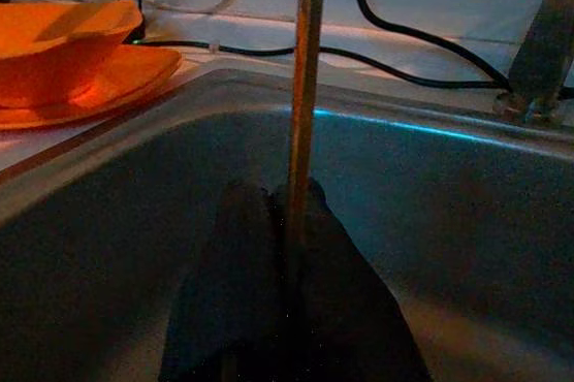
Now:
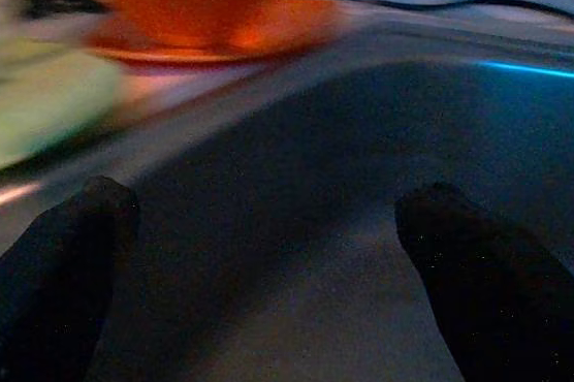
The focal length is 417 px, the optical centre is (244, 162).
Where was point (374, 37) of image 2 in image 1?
[213, 87]
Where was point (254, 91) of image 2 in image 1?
[81, 155]
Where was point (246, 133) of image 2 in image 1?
[70, 201]
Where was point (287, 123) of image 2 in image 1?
[119, 183]
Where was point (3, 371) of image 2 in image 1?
on the gripper
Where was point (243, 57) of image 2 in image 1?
[75, 117]
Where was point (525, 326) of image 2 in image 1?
on the gripper
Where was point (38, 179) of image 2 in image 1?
out of view
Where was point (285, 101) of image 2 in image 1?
[114, 163]
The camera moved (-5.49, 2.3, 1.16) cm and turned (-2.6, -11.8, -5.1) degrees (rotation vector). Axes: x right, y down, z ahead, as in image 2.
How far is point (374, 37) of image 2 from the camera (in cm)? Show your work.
Match in image 1: (213, 87)
Lens distortion: small
With the camera's turn undone = (213, 87) rotated by (2.6, 11.8, 5.1) degrees = (307, 68)
Parallax in x = 307 − 374 = -67 px
Pixels from centre = 307 − 244 = 63 px
Depth = (focal length × move right − pixels from centre × move ahead) ÷ parallax = (417 × (-5.49) − 63 × 1.16) ÷ (-67) = (-2289.33 − 73.08) ÷ (-67) = -2362.41 ÷ (-67) = 35.3 cm
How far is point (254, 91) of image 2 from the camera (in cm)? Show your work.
Match in image 1: (81, 155)
Lens distortion: small
With the camera's turn undone = (81, 155) rotated by (2.6, 11.8, 5.1) degrees = (175, 127)
Parallax in x = 175 − 254 = -79 px
Pixels from centre = 175 − 244 = -69 px
Depth = (focal length × move right − pixels from centre × move ahead) ÷ parallax = (417 × (-5.49) − (-69) × 1.16) ÷ (-79) = (-2289.33 − (-80.04)) ÷ (-79) = -2209.29 ÷ (-79) = 28.0 cm
